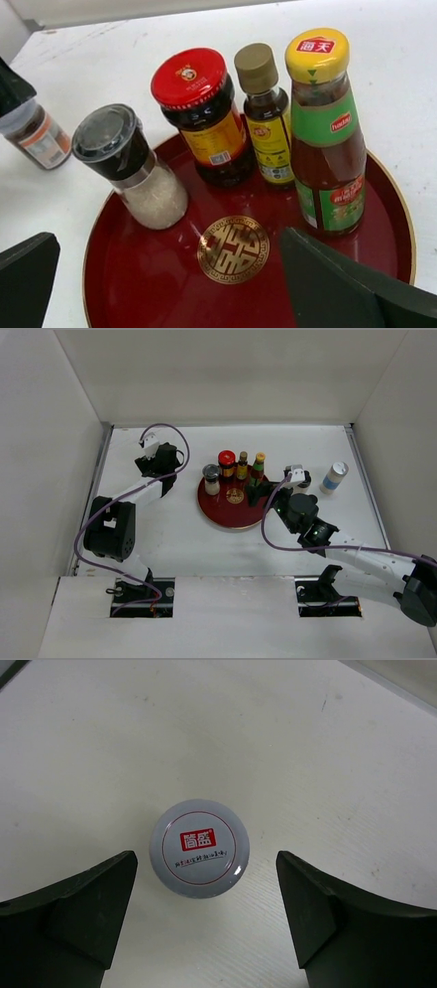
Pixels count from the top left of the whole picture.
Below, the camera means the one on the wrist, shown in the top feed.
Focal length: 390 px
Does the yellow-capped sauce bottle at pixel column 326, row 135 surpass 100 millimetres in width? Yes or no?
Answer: no
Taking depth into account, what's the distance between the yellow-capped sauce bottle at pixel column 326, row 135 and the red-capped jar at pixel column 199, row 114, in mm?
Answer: about 113 millimetres
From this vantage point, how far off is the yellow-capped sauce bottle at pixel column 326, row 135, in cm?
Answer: about 23.9 centimetres
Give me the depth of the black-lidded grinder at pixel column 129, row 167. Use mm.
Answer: about 332 millimetres
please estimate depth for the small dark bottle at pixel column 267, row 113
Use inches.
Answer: about 12.1 inches
